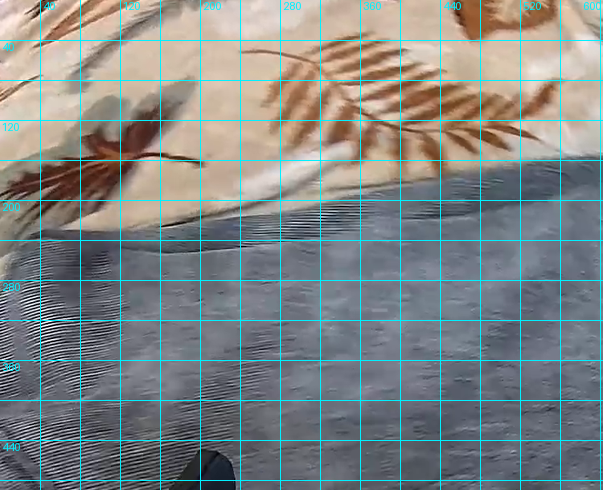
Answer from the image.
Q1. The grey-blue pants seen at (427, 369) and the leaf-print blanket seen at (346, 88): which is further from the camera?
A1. leaf-print blanket

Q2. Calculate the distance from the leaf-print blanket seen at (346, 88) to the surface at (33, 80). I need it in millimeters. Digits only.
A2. 270

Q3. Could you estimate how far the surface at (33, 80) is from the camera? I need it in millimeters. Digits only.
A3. 352

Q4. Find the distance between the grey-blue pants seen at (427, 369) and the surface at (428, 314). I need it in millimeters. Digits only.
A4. 21

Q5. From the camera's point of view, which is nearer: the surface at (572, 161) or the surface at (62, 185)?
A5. surface at (572, 161)

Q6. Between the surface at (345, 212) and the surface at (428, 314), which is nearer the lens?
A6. surface at (428, 314)

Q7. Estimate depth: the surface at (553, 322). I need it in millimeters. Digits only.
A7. 143

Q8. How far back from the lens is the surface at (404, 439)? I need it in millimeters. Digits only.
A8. 131

